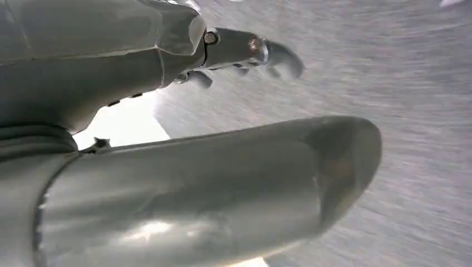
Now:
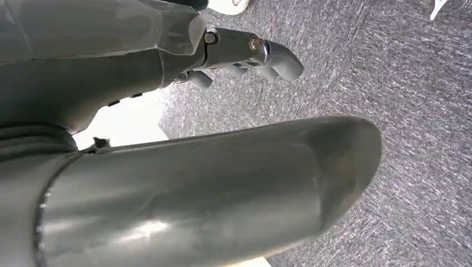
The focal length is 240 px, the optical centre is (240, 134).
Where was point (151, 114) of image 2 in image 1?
[148, 106]
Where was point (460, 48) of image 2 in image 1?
out of view
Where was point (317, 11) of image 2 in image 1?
out of view
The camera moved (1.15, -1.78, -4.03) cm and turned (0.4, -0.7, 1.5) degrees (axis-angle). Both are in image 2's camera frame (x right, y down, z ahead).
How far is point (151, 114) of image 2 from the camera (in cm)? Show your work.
Match in image 1: (148, 106)
Lens distortion: small
With the camera's turn undone = (148, 106) rotated by (-0.4, 0.7, -1.5) degrees = (151, 110)
Disparity in y = 110 − 114 = -4 px, too small to triangulate
Estimated depth ≈ 162.8 cm
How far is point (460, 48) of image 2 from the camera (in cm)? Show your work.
Match in image 1: out of view, so can't triangulate
Estimated depth ≈ 44.3 cm
